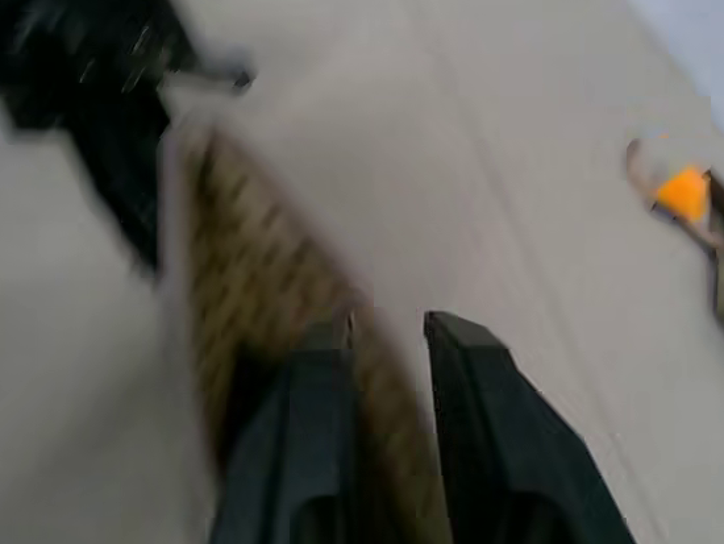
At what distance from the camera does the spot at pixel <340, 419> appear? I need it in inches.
2.5
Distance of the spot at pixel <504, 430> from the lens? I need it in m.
0.064
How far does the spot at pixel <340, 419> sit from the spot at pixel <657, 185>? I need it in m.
0.485
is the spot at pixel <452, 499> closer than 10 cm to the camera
yes
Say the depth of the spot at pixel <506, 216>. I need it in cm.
37.3
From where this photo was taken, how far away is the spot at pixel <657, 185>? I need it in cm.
45.9
